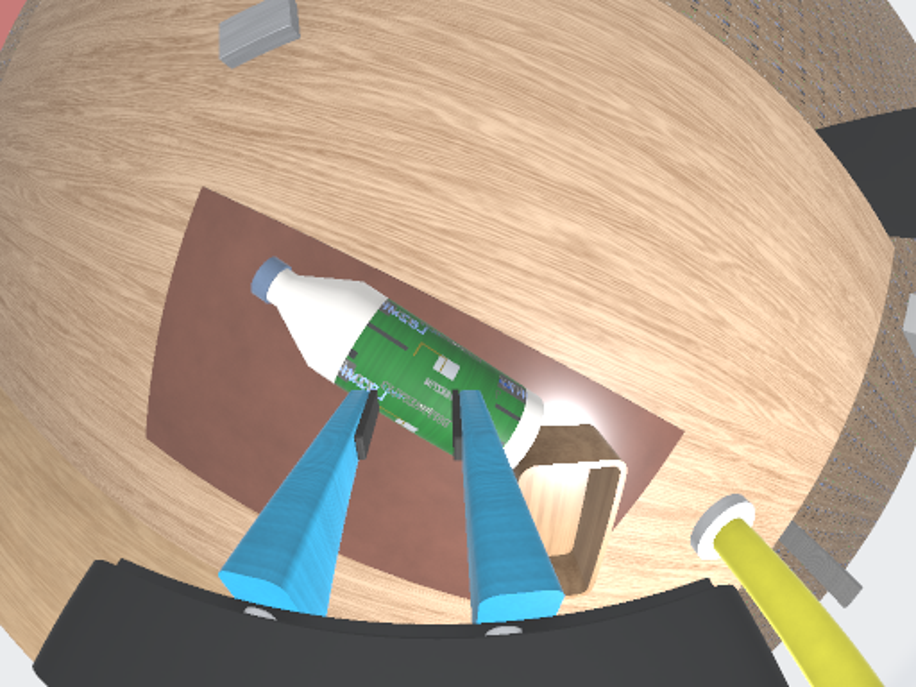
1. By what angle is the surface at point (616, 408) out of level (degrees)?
1
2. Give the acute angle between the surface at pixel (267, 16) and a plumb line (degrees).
90
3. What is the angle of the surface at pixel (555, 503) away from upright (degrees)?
90
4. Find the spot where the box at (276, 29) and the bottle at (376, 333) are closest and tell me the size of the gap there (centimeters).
19.6
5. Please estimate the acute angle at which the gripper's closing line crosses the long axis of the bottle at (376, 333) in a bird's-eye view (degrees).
34
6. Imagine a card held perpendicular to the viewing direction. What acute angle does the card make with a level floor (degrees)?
13
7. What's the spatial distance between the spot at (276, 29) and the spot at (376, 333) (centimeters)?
26.9
